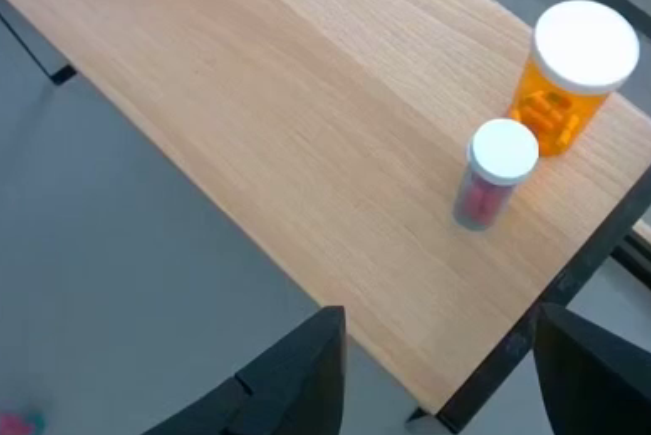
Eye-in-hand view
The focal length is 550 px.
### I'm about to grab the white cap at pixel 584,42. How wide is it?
I'd put it at 4.3 centimeters.

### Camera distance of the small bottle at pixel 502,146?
Looks like 21.3 centimeters.

